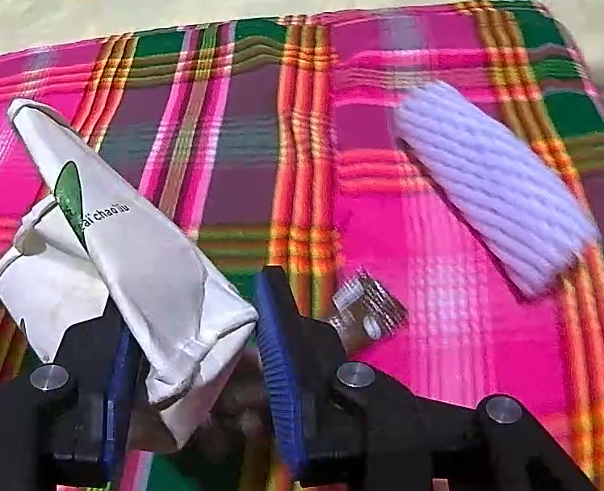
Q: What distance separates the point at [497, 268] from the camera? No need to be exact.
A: about 21 centimeters
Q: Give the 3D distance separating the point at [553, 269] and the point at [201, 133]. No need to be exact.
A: about 20 centimeters
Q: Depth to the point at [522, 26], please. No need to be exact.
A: about 28 centimeters
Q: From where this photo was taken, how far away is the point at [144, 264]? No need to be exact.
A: about 10 centimeters
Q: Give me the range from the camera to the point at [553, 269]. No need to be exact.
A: about 18 centimeters
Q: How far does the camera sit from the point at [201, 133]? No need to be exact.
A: about 27 centimeters
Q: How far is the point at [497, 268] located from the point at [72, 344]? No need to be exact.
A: about 18 centimeters
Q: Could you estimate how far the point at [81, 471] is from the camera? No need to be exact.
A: about 6 centimeters
